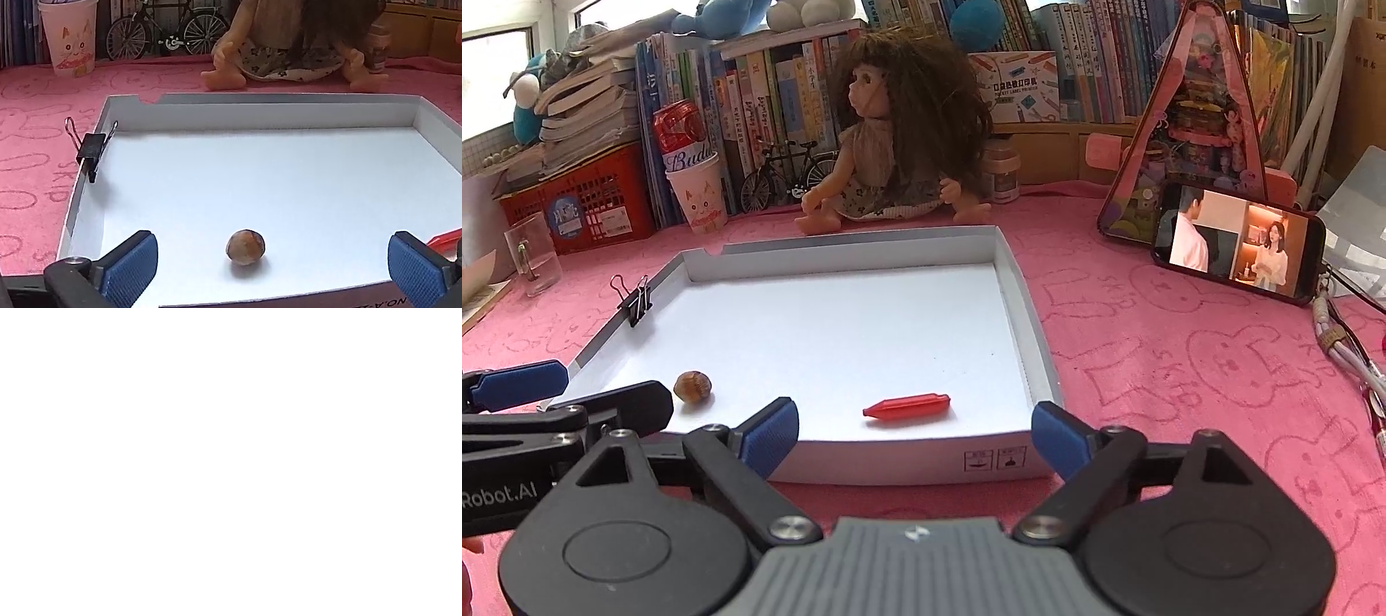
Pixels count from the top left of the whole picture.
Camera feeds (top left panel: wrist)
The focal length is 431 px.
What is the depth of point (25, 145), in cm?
32.8
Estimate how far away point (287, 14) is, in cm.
49.2
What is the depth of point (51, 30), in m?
0.444
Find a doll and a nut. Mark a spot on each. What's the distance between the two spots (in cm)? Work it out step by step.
Doll: pixel (302, 1), depth ~ 48.2 cm
Nut: pixel (245, 247), depth ~ 22.5 cm
Gap across the image ~ 21.9 cm
Depth gap = 48.2 - 22.5 = 25.7 cm
Straight-line distance = sqrt(gap across the image**2 + depth gap**2) = sqrt(21.9**2 + 25.7**2) = 33.8 cm
